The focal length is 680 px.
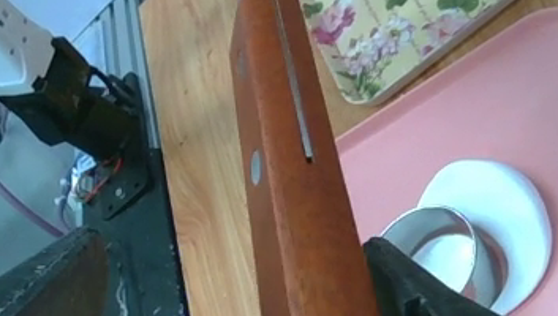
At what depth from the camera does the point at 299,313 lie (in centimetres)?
10.0

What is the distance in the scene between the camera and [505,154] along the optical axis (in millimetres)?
426

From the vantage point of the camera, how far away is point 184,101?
714 millimetres

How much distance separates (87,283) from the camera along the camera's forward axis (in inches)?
5.49

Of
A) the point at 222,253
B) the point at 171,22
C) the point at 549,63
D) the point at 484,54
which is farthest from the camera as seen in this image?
the point at 171,22

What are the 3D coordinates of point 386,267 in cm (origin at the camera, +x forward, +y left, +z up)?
(12.2, -1.9, -2.0)

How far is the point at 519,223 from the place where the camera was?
0.383 metres

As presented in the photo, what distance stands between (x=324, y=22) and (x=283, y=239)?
0.517m

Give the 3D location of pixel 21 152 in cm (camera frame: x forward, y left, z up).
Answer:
(93.4, 36.0, 0.8)

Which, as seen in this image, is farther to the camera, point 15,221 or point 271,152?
point 15,221

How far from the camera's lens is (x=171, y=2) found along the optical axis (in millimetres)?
846

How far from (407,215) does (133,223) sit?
332 millimetres

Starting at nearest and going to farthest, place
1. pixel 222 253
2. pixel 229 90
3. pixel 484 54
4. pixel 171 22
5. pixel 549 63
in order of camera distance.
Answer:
pixel 549 63 < pixel 484 54 < pixel 222 253 < pixel 229 90 < pixel 171 22

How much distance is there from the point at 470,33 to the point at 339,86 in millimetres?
106

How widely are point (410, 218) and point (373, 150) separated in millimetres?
95

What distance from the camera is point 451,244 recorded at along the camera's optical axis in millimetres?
413

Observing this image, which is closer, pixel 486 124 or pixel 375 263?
pixel 375 263

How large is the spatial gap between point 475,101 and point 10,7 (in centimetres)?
40.3

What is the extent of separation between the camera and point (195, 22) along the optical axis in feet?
2.546

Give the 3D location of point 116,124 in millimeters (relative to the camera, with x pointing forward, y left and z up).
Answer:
(714, 173, 36)

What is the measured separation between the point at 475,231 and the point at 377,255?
0.282 meters

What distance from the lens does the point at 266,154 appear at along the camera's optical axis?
0.408 feet
